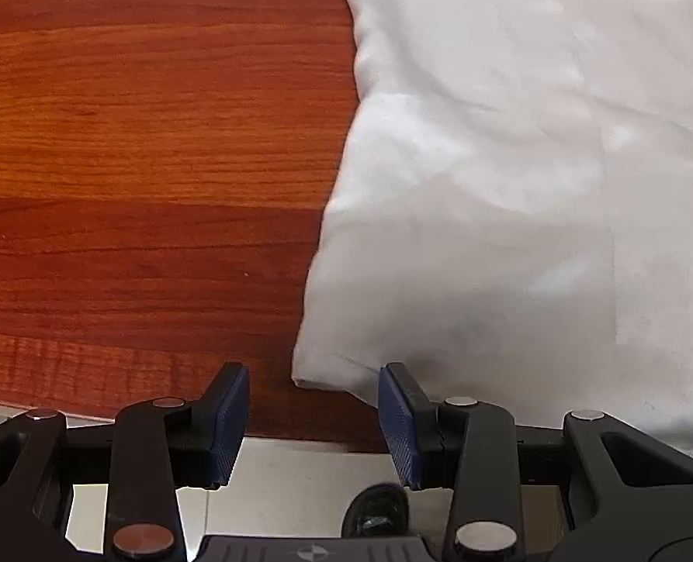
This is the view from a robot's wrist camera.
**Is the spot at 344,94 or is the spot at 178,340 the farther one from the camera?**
The spot at 344,94.

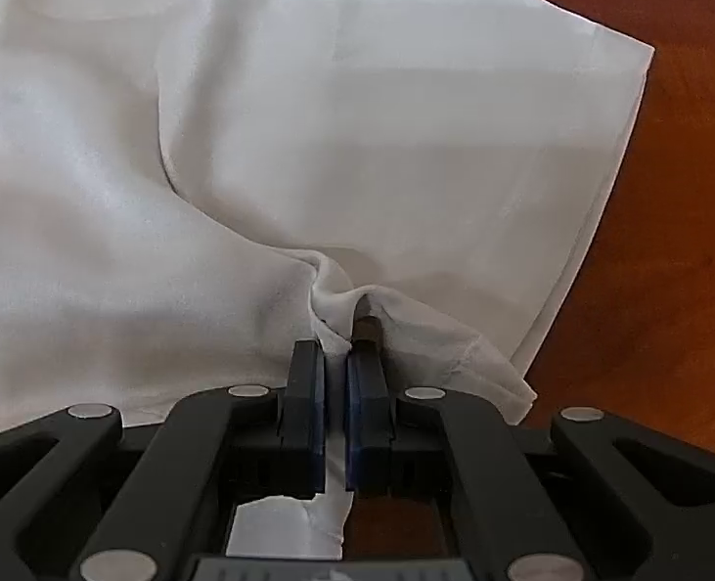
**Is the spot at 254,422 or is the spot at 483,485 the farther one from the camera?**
The spot at 254,422.

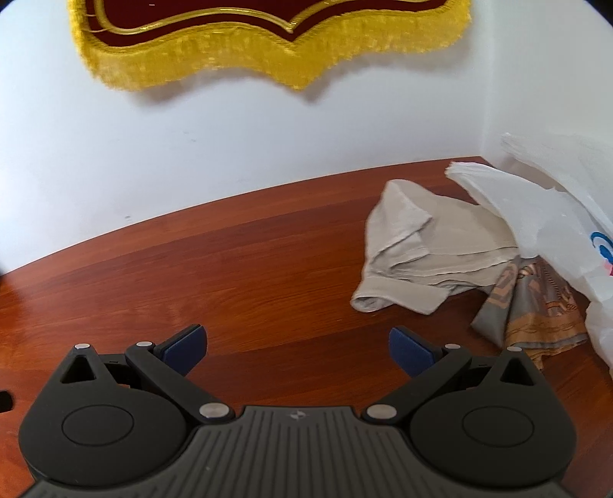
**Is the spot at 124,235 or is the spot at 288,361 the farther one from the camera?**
The spot at 124,235.

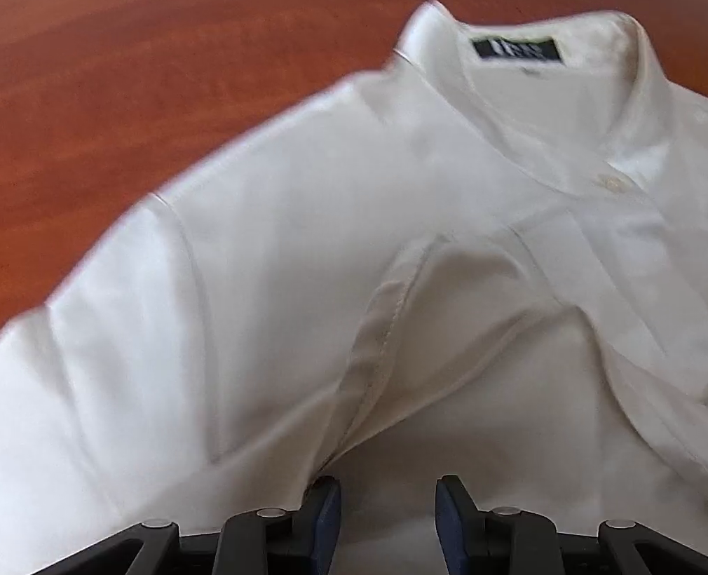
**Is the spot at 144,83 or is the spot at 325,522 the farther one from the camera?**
The spot at 144,83.

